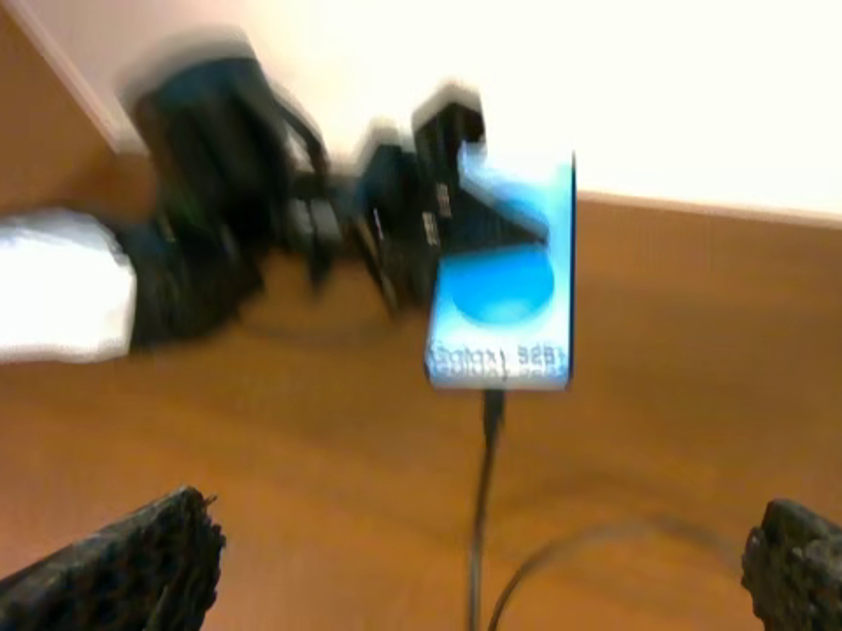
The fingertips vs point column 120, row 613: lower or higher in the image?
The fingertips are higher in the image.

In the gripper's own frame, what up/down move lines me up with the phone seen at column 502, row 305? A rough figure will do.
Move the gripper 2 in down.

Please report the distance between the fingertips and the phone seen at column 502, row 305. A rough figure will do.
About 8 in straight-line.

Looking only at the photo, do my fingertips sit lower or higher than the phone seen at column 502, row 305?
In the photo, the fingertips appear lower than the phone seen at column 502, row 305.

